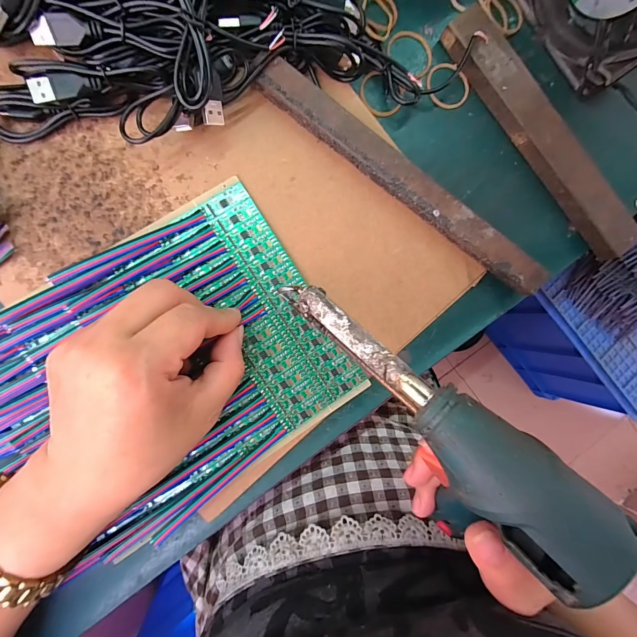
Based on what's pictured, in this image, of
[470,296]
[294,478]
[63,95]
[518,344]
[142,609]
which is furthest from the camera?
[518,344]

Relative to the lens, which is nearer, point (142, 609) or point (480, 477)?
point (480, 477)

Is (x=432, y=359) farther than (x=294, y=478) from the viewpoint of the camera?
No

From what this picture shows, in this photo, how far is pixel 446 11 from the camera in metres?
0.247

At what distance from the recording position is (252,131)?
0.724 feet

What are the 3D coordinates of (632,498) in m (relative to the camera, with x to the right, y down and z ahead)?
(1.045, 0.600, 1.112)

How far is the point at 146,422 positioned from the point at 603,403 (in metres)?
1.086

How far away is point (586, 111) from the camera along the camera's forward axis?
26.6 centimetres

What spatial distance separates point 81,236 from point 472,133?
0.912ft

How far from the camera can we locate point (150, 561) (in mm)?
215

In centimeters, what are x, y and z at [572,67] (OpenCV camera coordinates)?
(19.2, -19.1, 25.3)

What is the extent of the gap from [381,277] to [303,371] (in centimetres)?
8.4

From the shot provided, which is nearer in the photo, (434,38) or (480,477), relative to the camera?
(480,477)

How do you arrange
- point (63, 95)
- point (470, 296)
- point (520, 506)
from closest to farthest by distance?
point (520, 506)
point (63, 95)
point (470, 296)

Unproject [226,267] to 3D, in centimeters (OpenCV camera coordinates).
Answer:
(-5.9, -3.3, 21.6)

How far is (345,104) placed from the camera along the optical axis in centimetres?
23.2

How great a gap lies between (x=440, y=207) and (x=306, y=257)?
0.095 metres

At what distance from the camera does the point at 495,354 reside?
108.1 cm

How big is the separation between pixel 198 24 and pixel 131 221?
0.375 feet

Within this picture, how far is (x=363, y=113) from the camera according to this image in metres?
0.233

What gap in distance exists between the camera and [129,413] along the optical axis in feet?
0.467

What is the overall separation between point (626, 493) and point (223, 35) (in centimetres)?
163.3

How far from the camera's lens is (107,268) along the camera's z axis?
20.4 cm
